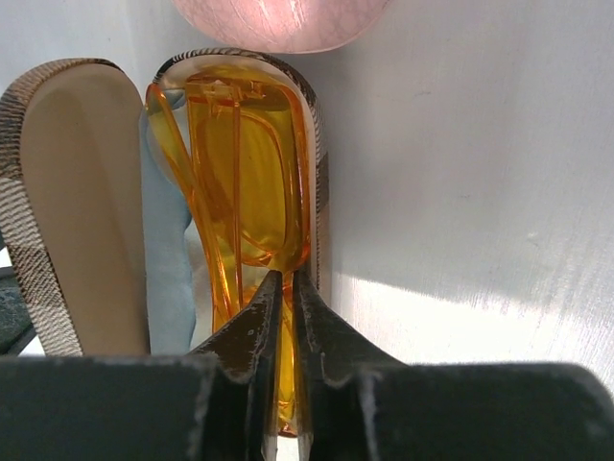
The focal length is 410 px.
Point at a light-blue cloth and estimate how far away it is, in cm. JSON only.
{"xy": [165, 211], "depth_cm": 14.2}
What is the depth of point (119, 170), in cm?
12.2
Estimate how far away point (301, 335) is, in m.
0.09
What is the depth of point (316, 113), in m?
0.12
